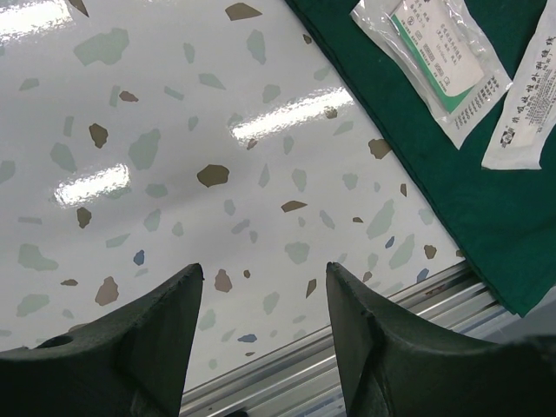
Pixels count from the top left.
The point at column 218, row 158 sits 20.2 cm from the camera.
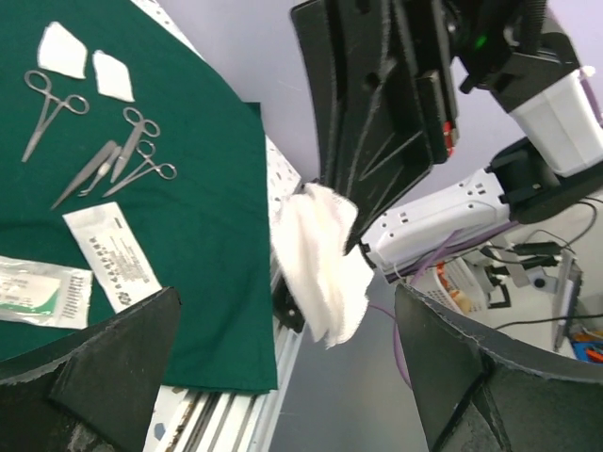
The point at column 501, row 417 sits 7.1 cm from the camera.
